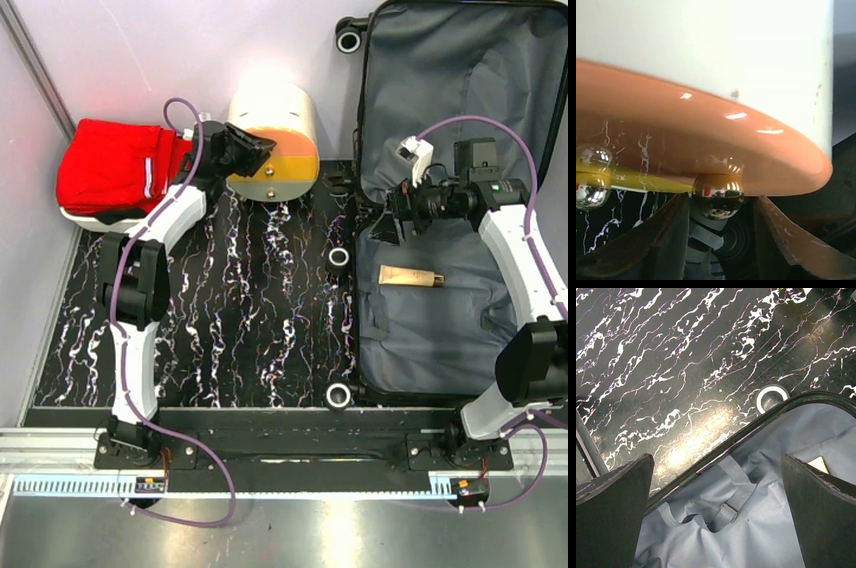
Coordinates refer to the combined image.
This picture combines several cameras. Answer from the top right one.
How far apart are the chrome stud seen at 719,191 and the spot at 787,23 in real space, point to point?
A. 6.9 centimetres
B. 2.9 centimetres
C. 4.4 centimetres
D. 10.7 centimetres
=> A
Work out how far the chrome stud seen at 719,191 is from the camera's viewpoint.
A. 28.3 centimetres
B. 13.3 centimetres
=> B
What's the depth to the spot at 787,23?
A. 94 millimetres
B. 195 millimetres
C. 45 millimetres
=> A
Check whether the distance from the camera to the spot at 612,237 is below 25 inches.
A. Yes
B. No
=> A
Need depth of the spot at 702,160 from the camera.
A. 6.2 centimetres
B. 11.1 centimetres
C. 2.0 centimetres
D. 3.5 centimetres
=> B
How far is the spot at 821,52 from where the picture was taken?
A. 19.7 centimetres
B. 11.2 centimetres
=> B
